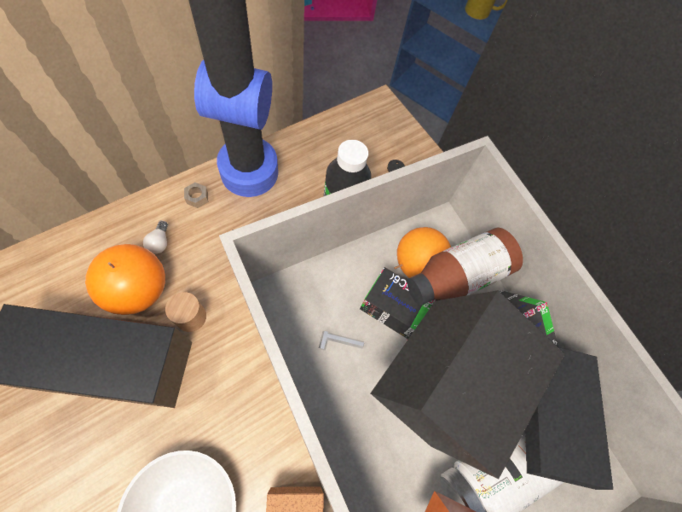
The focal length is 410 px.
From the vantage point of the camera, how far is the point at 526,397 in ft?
0.93

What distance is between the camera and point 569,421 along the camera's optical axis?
346 mm

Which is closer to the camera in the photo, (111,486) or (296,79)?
(111,486)

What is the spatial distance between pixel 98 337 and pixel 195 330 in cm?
10.0

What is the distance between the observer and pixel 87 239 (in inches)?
18.95

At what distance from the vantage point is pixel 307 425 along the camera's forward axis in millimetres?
314

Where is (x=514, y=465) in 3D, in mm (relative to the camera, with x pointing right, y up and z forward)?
(156, -189, 371)

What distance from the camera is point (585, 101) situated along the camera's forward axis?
24.12 inches

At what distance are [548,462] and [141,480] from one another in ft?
1.15

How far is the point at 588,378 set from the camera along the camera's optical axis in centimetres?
36.8

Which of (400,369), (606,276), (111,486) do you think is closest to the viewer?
(400,369)

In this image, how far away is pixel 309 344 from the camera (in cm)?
45.5

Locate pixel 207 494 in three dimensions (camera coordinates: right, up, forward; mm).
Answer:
(-126, -225, 389)

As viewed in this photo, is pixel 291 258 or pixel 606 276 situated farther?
pixel 606 276

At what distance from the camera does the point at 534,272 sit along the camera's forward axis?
445mm

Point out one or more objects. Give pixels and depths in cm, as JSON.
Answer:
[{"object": "cylinder", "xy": [186, 311], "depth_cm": 42.1}, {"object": "hex key", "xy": [338, 340], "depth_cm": 45.3}, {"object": "box", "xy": [570, 427], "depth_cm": 34.4}, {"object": "bottle", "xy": [467, 267], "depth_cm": 40.0}]

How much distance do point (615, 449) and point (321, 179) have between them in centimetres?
45.2

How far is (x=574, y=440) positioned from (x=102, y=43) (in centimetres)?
75.7
